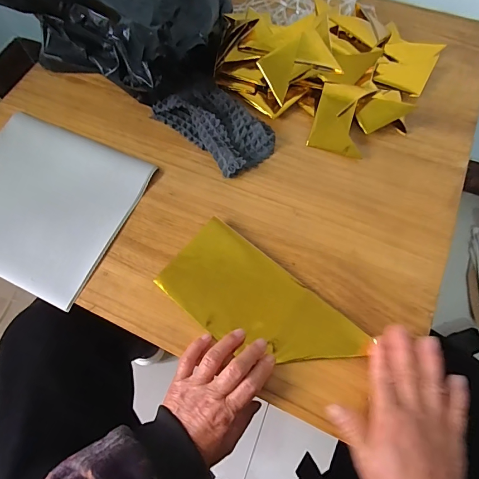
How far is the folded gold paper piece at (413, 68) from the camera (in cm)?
54.6
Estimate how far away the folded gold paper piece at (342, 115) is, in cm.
50.3
